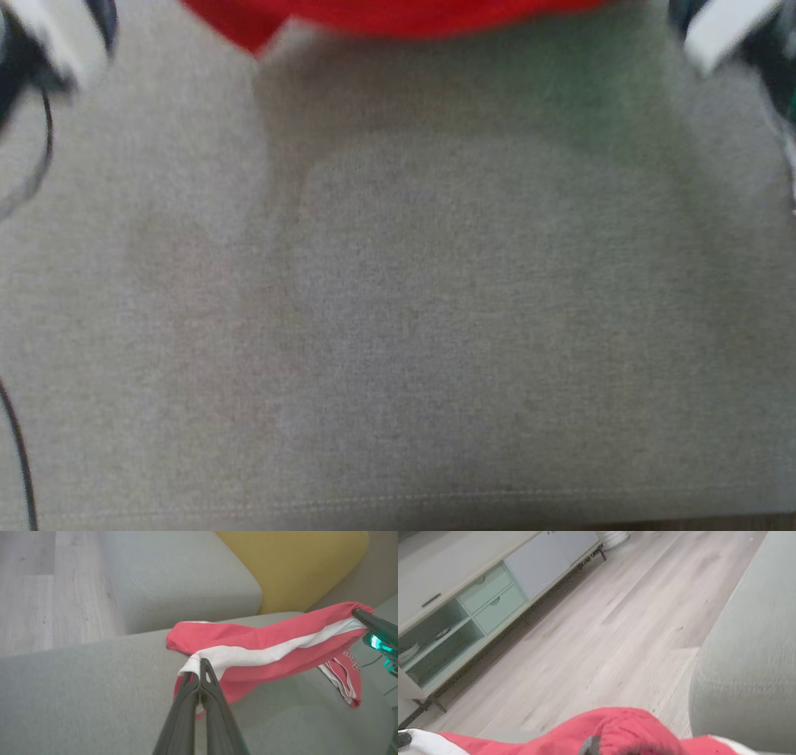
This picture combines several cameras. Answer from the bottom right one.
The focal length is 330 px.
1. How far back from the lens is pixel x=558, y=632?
Approx. 2.17 m
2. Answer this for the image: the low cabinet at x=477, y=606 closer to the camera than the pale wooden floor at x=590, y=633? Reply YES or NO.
NO
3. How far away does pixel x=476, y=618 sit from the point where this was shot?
Approx. 2.21 m
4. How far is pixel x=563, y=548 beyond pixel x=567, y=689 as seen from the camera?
Approx. 1.35 m
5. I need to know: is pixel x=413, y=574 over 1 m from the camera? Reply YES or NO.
YES
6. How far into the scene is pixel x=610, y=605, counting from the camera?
Approx. 2.09 m
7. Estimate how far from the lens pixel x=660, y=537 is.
Approx. 2.87 m
